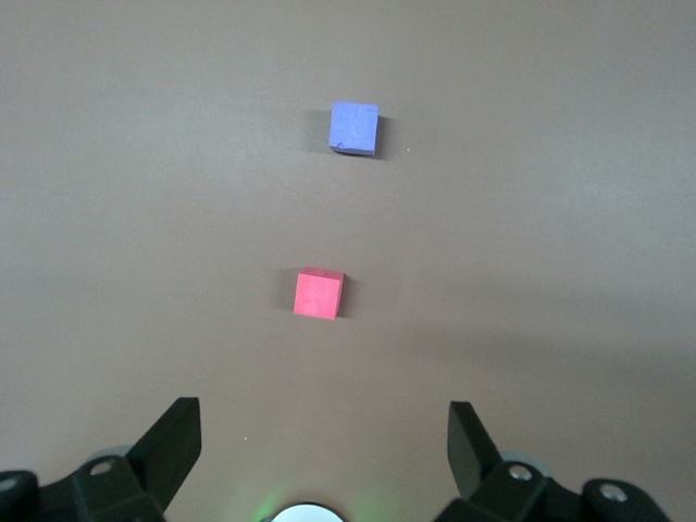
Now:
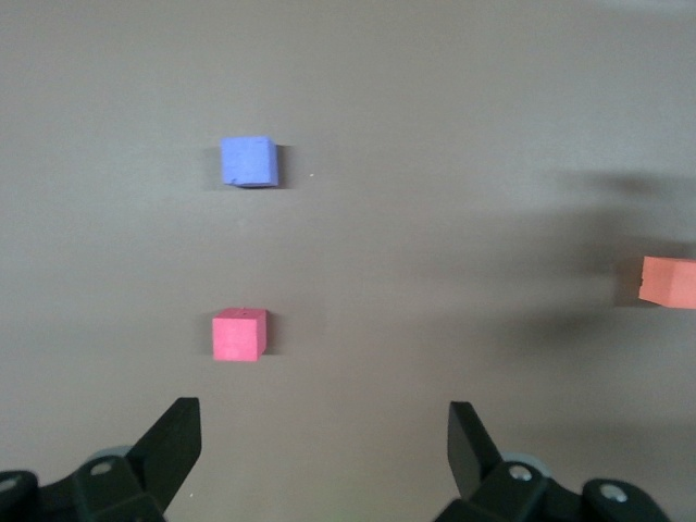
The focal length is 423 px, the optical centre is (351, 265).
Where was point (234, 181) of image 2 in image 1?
[339, 144]
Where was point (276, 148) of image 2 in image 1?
[378, 119]
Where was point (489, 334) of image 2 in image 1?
[555, 327]
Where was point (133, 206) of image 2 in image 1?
[232, 156]
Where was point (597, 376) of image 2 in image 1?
[654, 384]
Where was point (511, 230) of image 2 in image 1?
[594, 229]
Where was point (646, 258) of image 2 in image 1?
out of view
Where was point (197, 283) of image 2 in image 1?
[282, 239]
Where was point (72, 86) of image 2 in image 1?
[192, 34]
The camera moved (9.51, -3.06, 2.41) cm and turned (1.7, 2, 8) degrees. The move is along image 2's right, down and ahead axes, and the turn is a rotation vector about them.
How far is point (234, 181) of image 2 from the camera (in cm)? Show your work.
Match in image 1: (339, 144)
Lens distortion: small
Corrected for the turn = (339, 144) rotated by (-1.7, -2, -8) degrees = (309, 161)
Parallax in x = 309 - 234 = 75 px
Pixels from centre = 309 - 351 = -42 px
Depth = (focal length * move right - pixels from centre * move ahead) / parallax = (423 * 9.51 - (-42) * 2.41) / 75 = (4022.73 - (-101.22)) / 75 = 4123.95 / 75 = 55.0 cm
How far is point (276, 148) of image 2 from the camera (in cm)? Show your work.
Match in image 1: (378, 119)
Lens distortion: small
Corrected for the turn = (378, 119) rotated by (-1.7, -2, -8) degrees = (344, 132)
Parallax in x = 344 - 276 = 68 px
Pixels from centre = 344 - 351 = -7 px
Depth = (focal length * move right - pixels from centre * move ahead) / parallax = (423 * 9.51 - (-7) * 2.41) / 68 = (4022.73 - (-16.87)) / 68 = 4039.6 / 68 = 59.4 cm
